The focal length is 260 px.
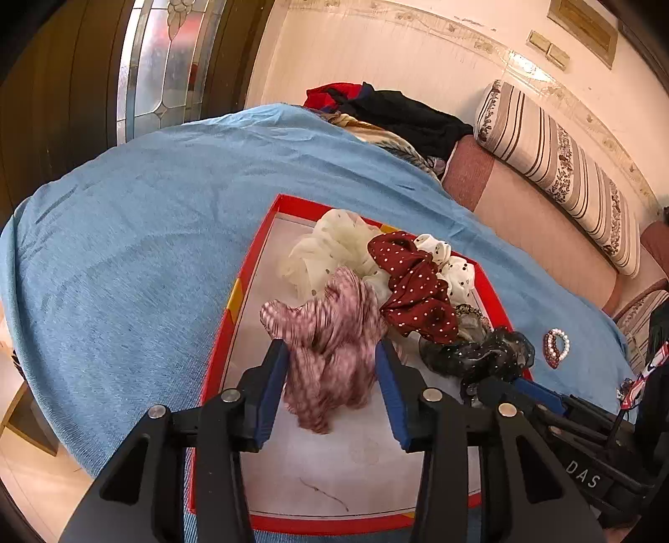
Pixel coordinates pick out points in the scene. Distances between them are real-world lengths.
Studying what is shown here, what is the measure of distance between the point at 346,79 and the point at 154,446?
108.9cm

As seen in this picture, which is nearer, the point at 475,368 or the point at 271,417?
the point at 271,417

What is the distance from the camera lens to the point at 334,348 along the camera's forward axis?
0.436 feet

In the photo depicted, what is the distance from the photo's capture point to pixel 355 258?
0.20 meters

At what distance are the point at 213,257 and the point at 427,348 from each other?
19.0cm

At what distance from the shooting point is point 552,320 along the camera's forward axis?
340 mm

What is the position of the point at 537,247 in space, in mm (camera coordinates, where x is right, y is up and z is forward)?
(573, 93, 547)

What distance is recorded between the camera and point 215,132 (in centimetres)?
40.4

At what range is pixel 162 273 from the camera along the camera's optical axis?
171 mm

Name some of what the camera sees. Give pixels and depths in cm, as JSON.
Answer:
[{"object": "pink checked fabric scrunchie", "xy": [330, 334], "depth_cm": 13.3}]

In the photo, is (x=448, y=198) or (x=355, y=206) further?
(x=448, y=198)

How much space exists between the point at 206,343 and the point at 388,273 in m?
0.13

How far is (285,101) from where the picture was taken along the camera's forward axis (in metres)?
0.91

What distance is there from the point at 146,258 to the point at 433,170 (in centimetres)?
68.4

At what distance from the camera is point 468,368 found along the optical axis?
15.1cm

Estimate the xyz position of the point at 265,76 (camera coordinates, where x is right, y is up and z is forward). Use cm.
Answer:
(-30.3, 91.0, 84.9)

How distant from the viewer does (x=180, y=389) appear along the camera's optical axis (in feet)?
0.41

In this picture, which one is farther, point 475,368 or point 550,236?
point 550,236
